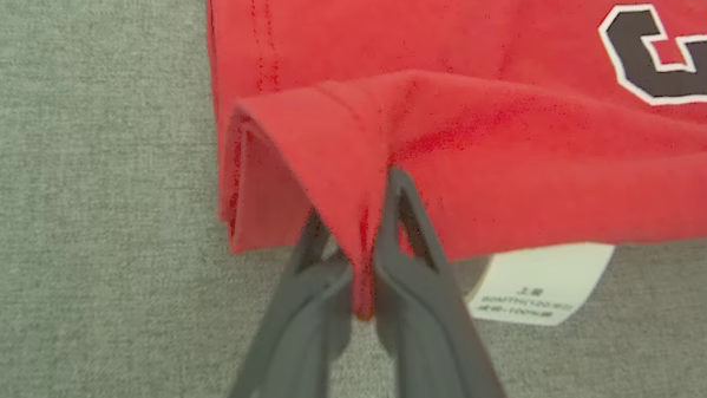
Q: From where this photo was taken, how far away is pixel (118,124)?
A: Approx. 15.5 centimetres
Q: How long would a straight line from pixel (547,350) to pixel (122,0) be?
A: Approx. 15.9 centimetres
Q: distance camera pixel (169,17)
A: Approx. 16.7 centimetres
